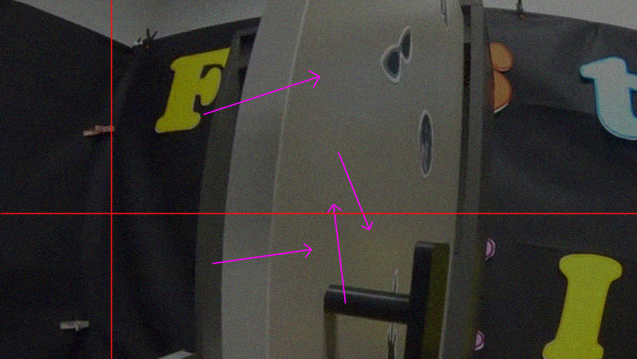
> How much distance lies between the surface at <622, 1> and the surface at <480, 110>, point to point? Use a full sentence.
A string stretched from the surface at <622, 1> to the surface at <480, 110> would measure 1048 millimeters.
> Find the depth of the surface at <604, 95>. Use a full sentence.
Relative to the camera, the surface at <604, 95> sits at a depth of 834 millimeters.
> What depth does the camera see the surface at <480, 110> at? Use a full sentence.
The surface at <480, 110> is at a depth of 426 millimeters.
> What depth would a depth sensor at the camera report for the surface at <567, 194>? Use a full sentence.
Measured from the camera, the surface at <567, 194> is 823 millimeters away.
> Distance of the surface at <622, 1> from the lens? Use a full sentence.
In camera coordinates, the surface at <622, 1> has a depth of 888 millimeters.
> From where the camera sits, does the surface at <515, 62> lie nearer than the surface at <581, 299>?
No
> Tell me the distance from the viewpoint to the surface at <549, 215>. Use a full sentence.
From where the picture was taken, the surface at <549, 215> is about 828 millimeters away.
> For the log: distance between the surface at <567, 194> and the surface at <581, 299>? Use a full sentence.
The vector from the surface at <567, 194> to the surface at <581, 299> has a length of 293 millimeters.
